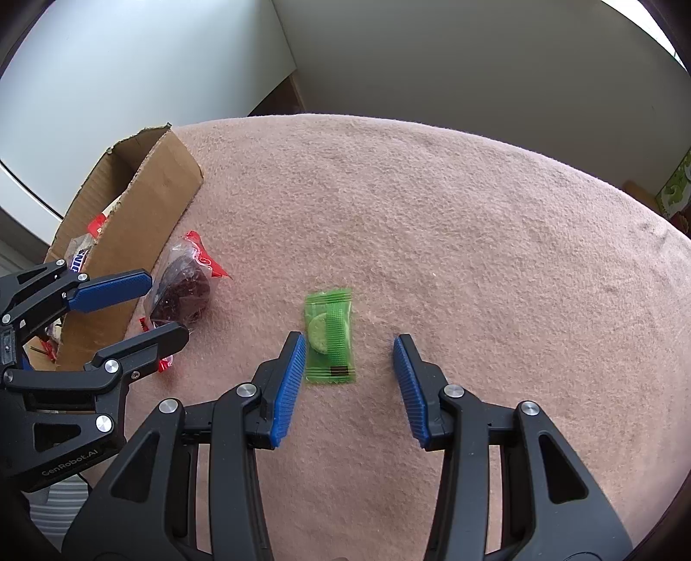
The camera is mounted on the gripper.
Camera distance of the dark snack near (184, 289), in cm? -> 13.0 cm
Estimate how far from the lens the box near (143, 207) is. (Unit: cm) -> 14.8 cm
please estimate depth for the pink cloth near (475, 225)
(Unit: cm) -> 14.0 cm
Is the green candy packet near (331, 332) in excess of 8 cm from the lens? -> yes
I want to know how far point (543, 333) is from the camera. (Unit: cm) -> 11.0 cm
